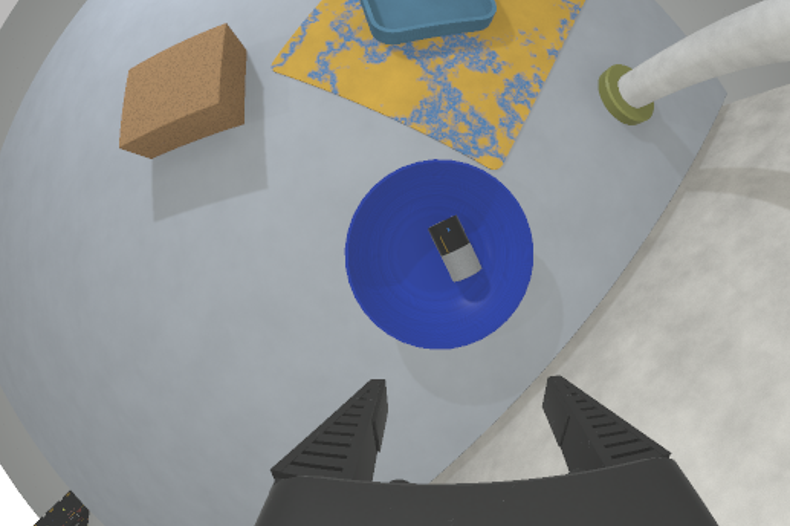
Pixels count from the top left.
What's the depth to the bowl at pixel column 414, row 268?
Roughly 351 millimeters.
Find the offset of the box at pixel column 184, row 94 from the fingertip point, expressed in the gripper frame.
Shift 278 millimeters left, 191 millimeters up and 194 millimeters forward.
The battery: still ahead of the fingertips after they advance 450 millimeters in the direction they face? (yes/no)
No.
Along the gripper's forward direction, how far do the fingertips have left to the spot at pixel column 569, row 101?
Roughly 319 millimeters ahead of the tips.
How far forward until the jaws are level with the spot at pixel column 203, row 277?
The spot at pixel column 203, row 277 is 223 millimeters ahead.
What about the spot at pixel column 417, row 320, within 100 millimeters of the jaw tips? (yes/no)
No.
